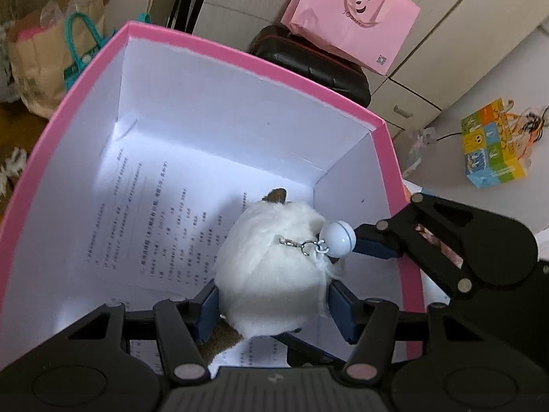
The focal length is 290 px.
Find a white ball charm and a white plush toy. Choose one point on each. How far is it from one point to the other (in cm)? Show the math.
White ball charm: pixel (337, 238), depth ≈ 14.0 cm
White plush toy: pixel (270, 270), depth ≈ 13.5 cm
Difference in the image plane ≈ 3.6 cm
Depth difference = 14.0 - 13.5 = 0.5 cm
Distance = √(difference in the image plane² + depth difference²) = √(3.6² + 0.5²) = 3.6 cm
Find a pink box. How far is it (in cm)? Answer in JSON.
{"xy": [26, 195], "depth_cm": 8.6}
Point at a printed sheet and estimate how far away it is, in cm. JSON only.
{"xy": [145, 227], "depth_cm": 20.3}
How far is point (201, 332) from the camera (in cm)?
10.3
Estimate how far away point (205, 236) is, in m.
0.22
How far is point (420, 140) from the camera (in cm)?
110.4
